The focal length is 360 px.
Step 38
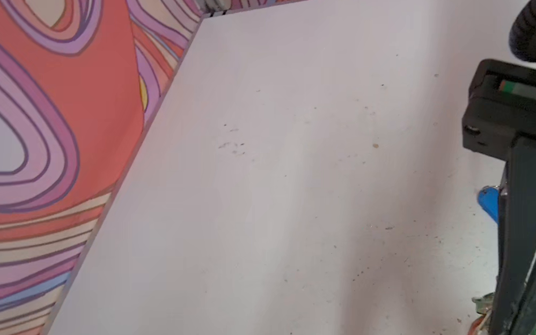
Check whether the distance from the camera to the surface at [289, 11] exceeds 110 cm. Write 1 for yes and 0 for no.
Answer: 0
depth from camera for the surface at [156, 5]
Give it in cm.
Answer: 74.2 cm.
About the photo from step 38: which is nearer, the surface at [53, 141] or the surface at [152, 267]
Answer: The surface at [152, 267].
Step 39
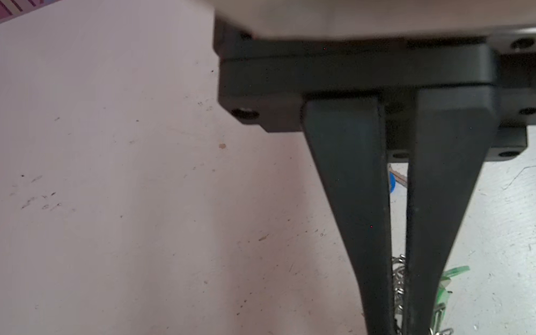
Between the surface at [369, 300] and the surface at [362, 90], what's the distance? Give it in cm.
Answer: 5.1 cm.
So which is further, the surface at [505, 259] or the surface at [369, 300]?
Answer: The surface at [505, 259].
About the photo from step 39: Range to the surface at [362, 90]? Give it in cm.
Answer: 8.6 cm.
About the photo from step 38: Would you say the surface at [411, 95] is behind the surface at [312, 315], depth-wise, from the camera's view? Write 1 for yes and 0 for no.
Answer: 1
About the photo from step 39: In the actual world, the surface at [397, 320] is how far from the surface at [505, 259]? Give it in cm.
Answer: 21.4 cm.
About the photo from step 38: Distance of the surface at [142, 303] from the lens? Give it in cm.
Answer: 46.4 cm.
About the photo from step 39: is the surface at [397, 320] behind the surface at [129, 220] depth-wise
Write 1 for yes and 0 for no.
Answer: 0
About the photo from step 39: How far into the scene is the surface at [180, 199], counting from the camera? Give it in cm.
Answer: 39.3 cm.
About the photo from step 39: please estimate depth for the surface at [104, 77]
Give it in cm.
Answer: 52.1 cm.
